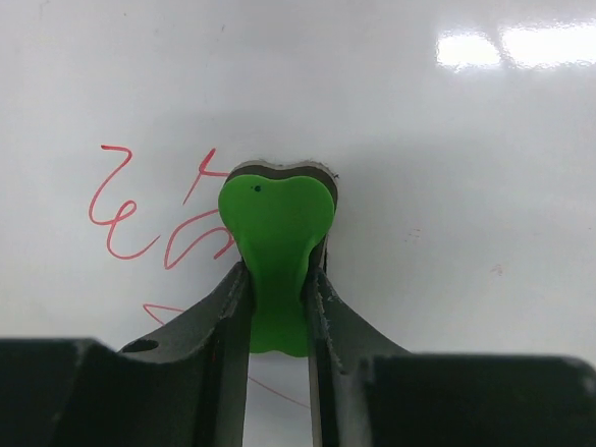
The estimated depth of the green eraser block at (277,219) from the camera is 124mm.
The spot at (547,14) lies at roughly 124mm from the camera.
By my estimate, the spot at (315,230) is 126mm from the camera.
Relative to the camera, the spot at (292,263) sits at a depth of 132mm.
Subtracting the depth of the spot at (417,29) from that of the spot at (208,190) gives 23mm.
